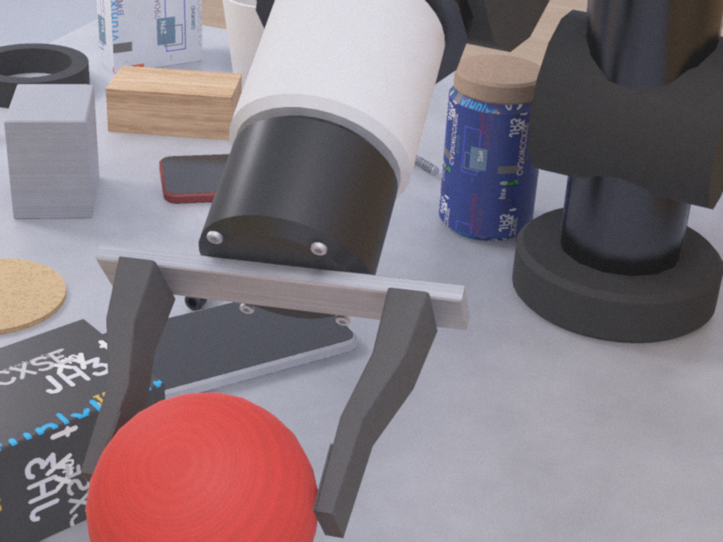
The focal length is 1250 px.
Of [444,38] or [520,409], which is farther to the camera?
[520,409]

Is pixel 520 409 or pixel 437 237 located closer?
pixel 520 409

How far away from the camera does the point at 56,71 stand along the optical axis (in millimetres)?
1157

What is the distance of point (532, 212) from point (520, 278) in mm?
104

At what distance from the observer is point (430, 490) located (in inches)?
25.75

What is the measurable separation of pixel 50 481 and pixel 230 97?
49.6cm

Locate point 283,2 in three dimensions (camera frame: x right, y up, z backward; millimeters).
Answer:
(-27, 94, -437)

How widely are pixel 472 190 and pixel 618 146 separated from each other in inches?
6.19

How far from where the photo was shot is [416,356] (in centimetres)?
38.1

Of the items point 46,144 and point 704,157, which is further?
point 46,144

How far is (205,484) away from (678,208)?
522mm

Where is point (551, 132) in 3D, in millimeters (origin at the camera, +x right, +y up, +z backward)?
(116, 85, -762)

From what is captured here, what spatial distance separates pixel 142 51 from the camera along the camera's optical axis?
117.4 centimetres

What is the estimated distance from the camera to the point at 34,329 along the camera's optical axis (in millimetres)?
774

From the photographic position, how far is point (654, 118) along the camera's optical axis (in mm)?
731

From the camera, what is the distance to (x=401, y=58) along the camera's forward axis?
16.57 inches

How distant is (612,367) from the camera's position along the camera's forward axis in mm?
766
